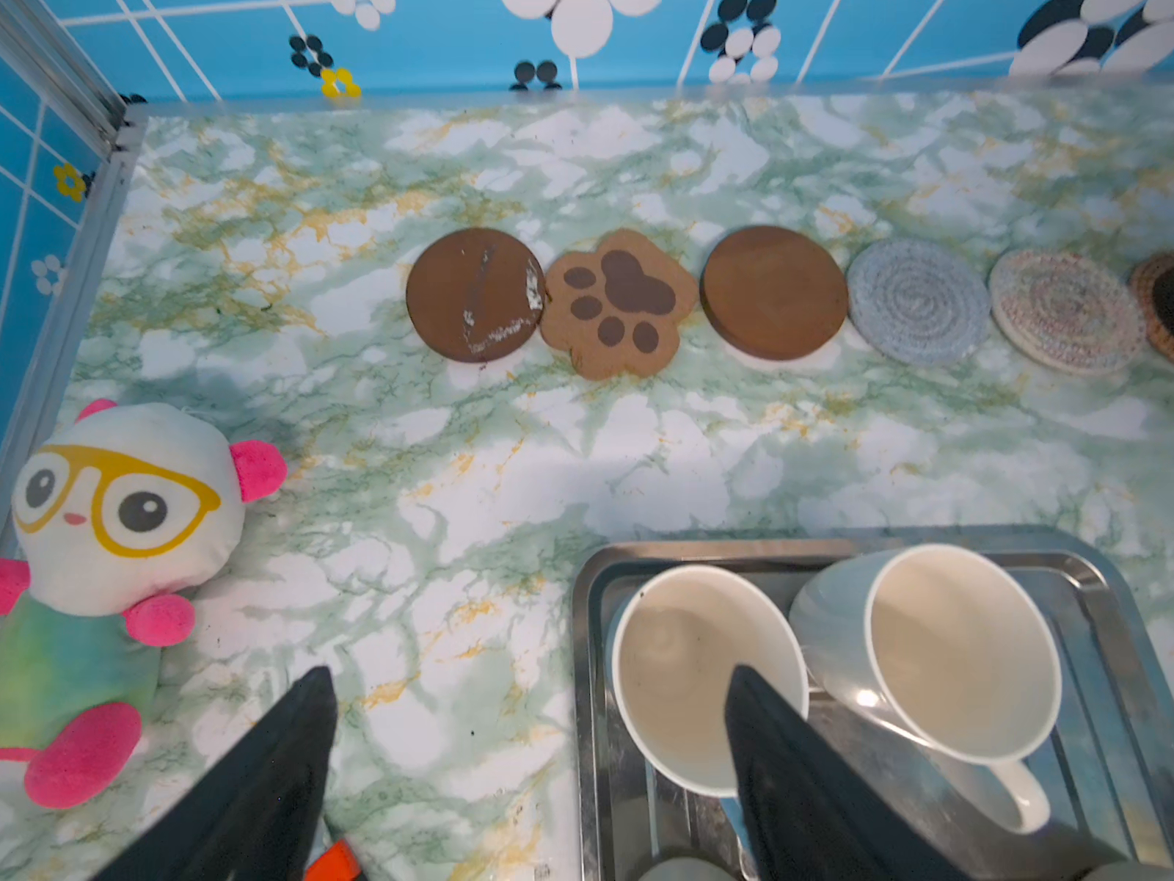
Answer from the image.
The width across the scratched brown disc at (x=475, y=291) works out to 0.111 m.
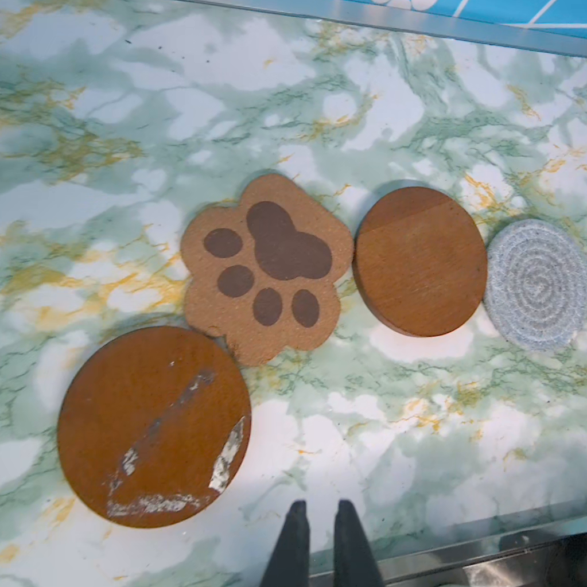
The width across the scuffed brown disc at (x=155, y=407) works out to 0.110 m.
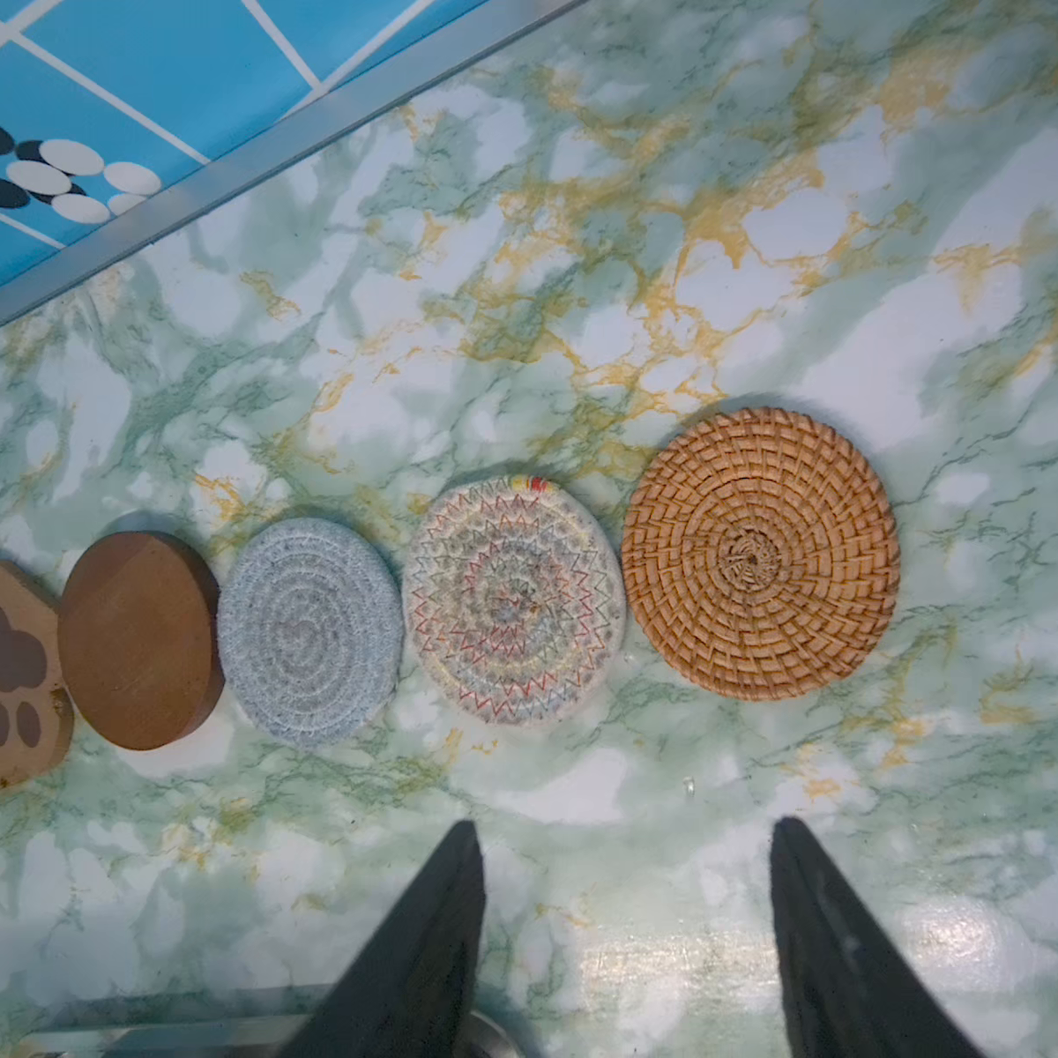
The width across the rattan coaster at (x=762, y=548) works out to 0.101 m.
